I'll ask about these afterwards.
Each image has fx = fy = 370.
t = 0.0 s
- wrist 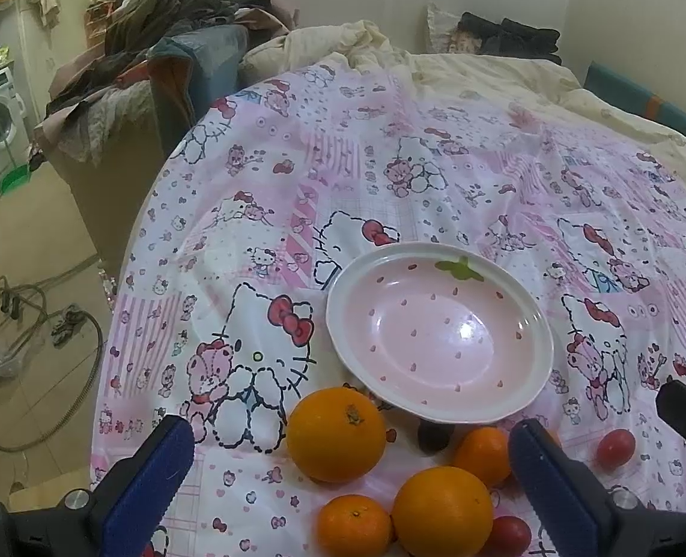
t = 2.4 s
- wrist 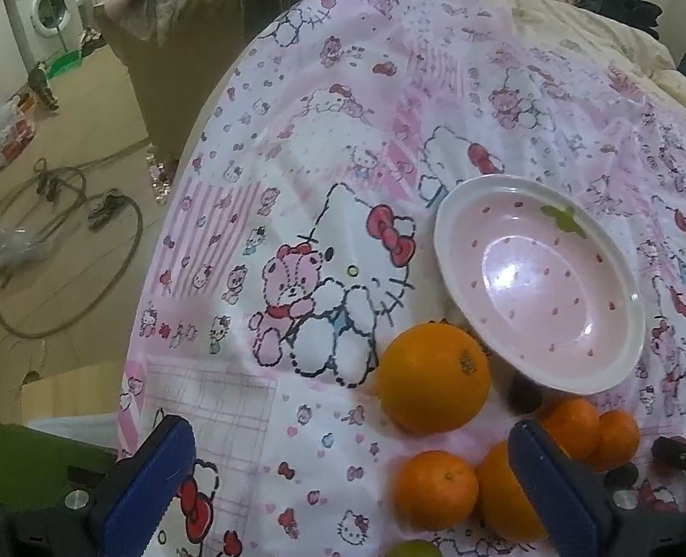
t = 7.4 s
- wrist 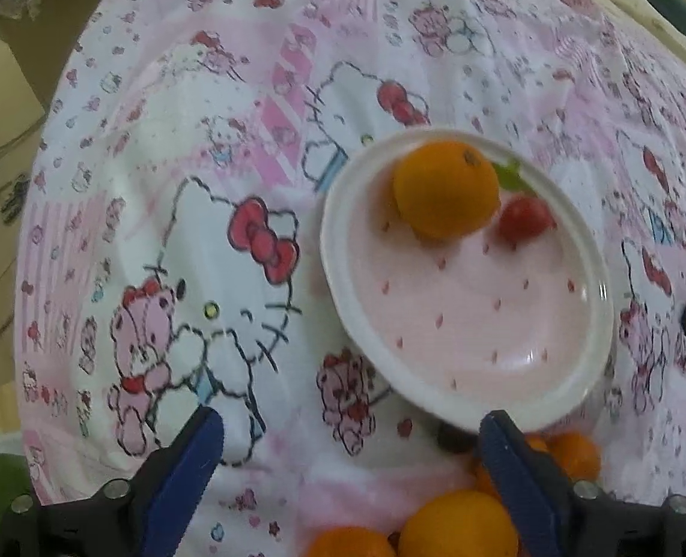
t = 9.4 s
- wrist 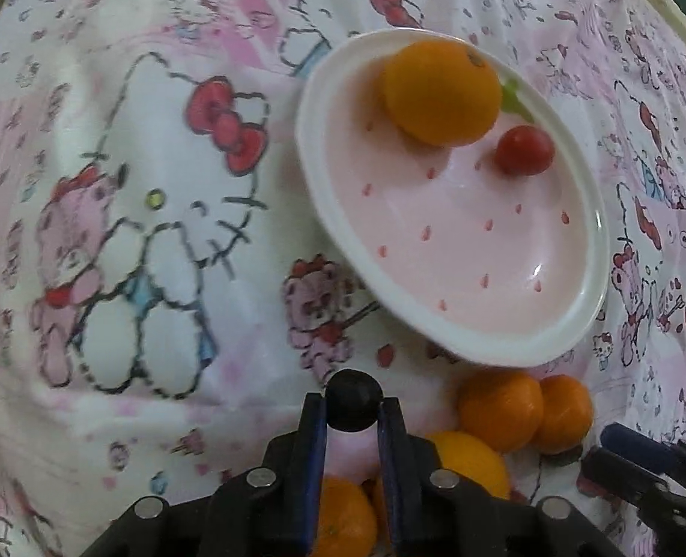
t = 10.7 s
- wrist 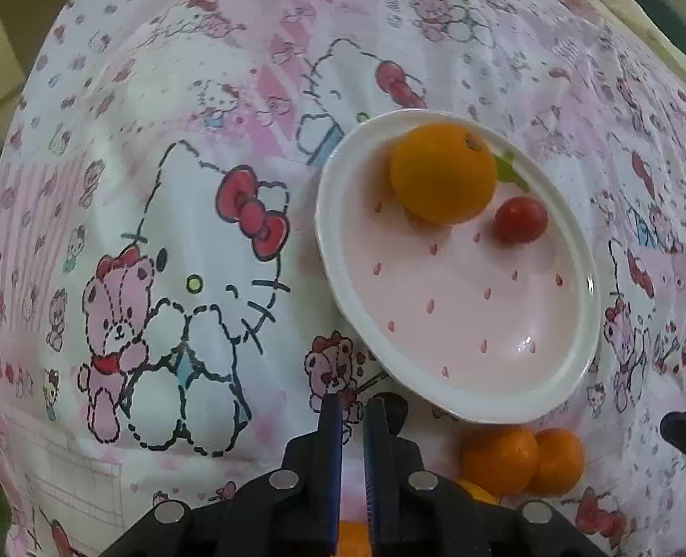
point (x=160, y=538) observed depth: 5.3 cm
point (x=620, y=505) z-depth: 17.8 cm
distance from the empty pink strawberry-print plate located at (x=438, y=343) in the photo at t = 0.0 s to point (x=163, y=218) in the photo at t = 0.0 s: 31.7 cm
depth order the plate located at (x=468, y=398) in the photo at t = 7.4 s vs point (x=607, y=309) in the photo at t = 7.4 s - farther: point (x=607, y=309) in the photo at t = 7.4 s
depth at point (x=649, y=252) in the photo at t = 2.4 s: 29.4 cm
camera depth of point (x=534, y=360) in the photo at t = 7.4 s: 20.5 cm
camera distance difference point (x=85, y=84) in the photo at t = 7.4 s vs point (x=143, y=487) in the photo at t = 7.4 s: 13.5 cm
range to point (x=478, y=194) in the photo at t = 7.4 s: 19.2 cm
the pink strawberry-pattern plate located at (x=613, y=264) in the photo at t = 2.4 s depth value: 27.4 cm
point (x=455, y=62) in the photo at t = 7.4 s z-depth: 27.9 cm
